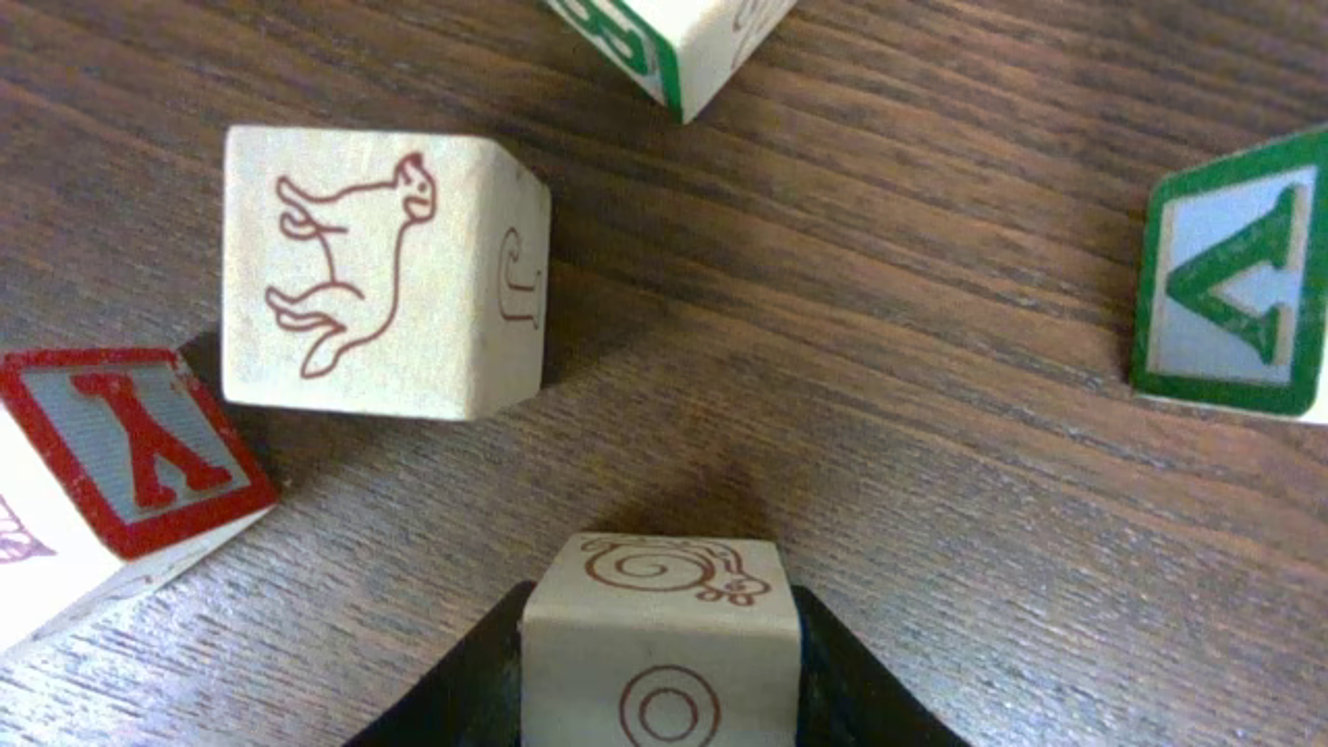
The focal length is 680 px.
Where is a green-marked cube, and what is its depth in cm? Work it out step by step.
Pixel: (1233, 283)
Opposite edges: (1229, 158), (1229, 407)
Span in the image = 407 - 158 = 249 px
Physical span ≈ 2.9 cm
Depth = focal length × physical span / span in the image = 680 × 2.9 / 249 = 7.9 cm
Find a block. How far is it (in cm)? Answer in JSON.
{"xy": [384, 279], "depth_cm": 7.1}
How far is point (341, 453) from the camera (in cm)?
10.5
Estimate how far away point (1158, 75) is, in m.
0.093
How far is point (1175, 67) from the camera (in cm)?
9.3
